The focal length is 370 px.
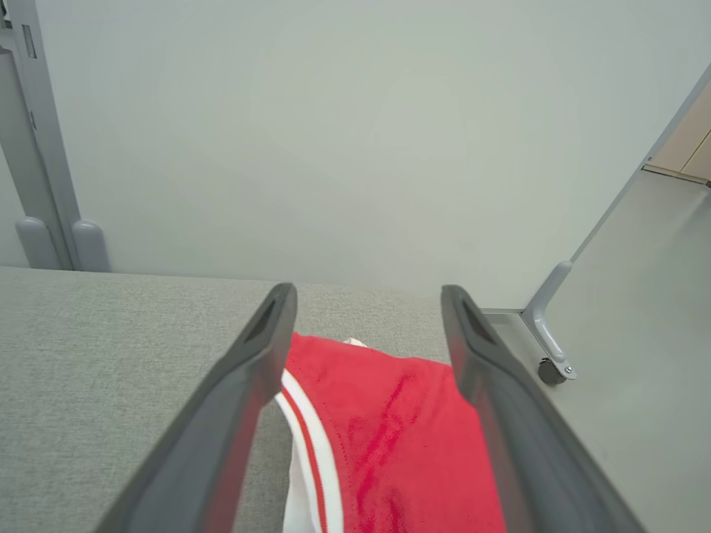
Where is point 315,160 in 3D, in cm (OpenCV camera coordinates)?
(-6.1, -16.2, 56.0)

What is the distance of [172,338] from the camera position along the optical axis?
28.0cm

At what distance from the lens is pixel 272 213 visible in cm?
60.3

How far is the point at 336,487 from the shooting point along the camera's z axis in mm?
161

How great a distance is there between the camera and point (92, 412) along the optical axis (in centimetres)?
22.0

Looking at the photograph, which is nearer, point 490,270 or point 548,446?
point 548,446

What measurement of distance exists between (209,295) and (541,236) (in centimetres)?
67.8

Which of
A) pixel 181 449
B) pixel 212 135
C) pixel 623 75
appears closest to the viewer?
pixel 181 449

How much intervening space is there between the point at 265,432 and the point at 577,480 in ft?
0.716

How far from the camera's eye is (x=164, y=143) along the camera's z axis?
50.2 cm

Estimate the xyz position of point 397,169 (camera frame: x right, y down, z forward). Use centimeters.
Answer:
(6.9, -15.8, 59.7)

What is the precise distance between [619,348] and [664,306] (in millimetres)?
447

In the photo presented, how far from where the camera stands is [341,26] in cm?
45.6

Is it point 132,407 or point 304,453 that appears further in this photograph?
point 132,407

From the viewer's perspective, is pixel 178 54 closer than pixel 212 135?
Yes

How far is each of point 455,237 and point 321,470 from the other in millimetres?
610

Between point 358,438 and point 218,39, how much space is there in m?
0.475

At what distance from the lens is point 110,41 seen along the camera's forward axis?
0.418m

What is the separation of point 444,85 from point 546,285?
55.3 cm

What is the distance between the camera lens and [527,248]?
77.5 cm

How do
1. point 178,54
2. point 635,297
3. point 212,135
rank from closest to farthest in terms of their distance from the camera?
1. point 178,54
2. point 212,135
3. point 635,297

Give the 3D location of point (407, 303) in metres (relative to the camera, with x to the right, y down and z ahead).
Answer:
(0.059, 0.043, 0.412)

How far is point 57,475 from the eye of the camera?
0.189 meters
